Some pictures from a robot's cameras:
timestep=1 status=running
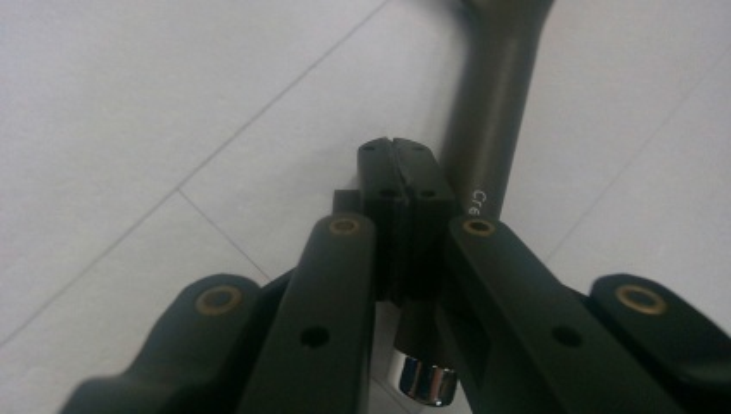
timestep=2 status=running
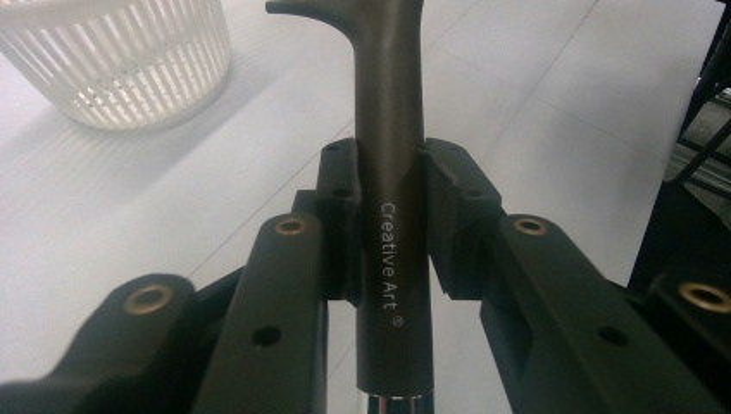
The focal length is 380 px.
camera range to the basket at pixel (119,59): 8.0 in.
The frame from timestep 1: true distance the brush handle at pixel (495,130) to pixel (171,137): 3.5 in.
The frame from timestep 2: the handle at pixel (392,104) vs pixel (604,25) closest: The handle at pixel (392,104).
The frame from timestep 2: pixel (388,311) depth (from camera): 3.6 in.
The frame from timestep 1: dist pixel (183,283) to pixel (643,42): 6.5 in.
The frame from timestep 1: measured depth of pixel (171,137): 4.0 in.
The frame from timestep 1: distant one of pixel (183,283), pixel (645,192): Pixel (645,192).
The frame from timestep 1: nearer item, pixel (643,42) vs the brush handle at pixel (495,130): The brush handle at pixel (495,130).
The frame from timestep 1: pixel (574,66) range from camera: 4.8 in.
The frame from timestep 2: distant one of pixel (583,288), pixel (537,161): Pixel (537,161).
